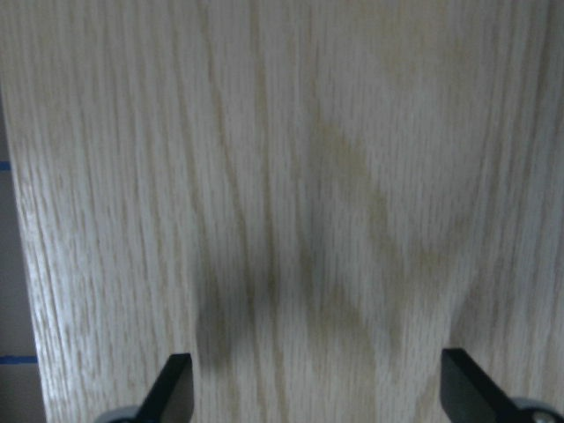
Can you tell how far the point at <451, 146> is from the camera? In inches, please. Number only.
6.2
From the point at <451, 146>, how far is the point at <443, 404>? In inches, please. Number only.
3.7
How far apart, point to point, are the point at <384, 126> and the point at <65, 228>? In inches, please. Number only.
5.2
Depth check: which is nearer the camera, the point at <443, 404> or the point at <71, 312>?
point at <443, 404>
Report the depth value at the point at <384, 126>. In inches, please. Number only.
6.1
